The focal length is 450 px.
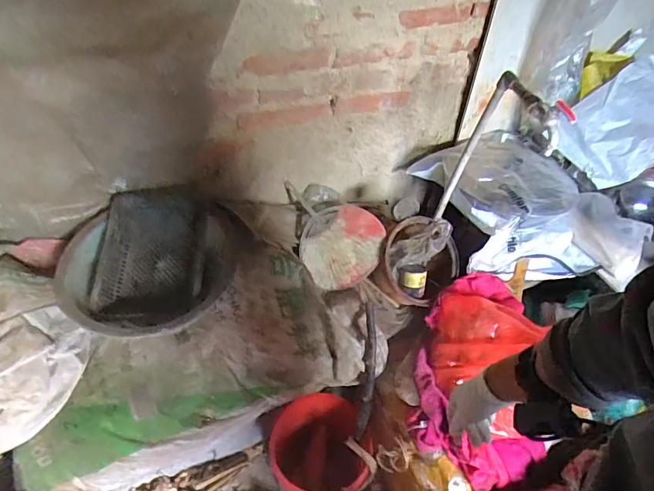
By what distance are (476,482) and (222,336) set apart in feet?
1.98

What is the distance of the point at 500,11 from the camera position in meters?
1.15

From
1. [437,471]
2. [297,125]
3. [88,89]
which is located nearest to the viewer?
[88,89]

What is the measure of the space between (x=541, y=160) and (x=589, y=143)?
0.15 metres

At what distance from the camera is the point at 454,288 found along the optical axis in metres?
1.20

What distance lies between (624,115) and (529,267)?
0.54 m

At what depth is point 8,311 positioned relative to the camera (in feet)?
2.70

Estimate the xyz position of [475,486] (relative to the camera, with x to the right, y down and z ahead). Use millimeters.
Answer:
(305, 493, 911)

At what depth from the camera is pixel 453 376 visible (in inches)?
39.86

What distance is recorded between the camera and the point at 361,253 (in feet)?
3.79

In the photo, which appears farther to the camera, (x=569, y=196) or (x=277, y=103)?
(x=569, y=196)

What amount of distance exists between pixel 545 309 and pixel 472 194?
417 millimetres

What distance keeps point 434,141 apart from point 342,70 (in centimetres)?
46.9

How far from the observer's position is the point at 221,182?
1.09m

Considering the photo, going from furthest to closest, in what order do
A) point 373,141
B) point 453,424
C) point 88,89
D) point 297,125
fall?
point 373,141 → point 297,125 → point 88,89 → point 453,424

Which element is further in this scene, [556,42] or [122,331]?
[556,42]

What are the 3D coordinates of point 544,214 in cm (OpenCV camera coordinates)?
(55.2, -7.8, 112.4)

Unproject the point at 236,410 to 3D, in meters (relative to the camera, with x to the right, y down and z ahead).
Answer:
(-0.185, 0.339, 0.931)

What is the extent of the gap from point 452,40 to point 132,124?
78.7 cm

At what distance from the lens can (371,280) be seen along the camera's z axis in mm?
1172

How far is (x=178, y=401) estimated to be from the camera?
88.0cm

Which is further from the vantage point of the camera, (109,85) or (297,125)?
(297,125)

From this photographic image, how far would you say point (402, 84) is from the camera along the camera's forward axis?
115.8 cm
